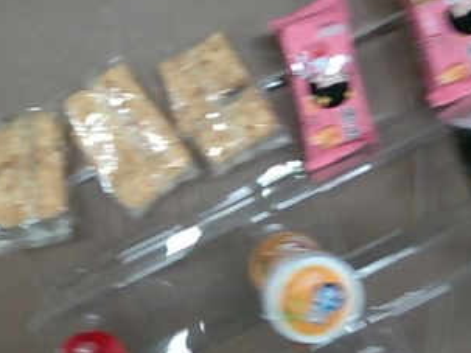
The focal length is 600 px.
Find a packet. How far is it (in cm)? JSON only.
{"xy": [314, 34], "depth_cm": 44.2}
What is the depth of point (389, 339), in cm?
53.9
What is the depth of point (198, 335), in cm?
53.0
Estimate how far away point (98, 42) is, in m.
0.49
